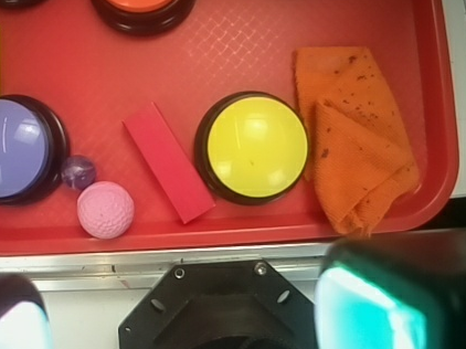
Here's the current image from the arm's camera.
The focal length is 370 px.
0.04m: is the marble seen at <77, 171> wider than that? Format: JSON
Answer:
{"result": false}
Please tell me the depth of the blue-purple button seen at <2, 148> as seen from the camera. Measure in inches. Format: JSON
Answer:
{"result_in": 9.7}
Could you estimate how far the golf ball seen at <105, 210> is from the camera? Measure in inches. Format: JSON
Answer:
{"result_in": 9.8}
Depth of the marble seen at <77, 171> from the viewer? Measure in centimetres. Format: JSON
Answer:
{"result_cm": 25.8}
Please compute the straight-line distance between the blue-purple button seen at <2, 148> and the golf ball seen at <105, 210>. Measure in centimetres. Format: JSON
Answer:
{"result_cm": 8.3}
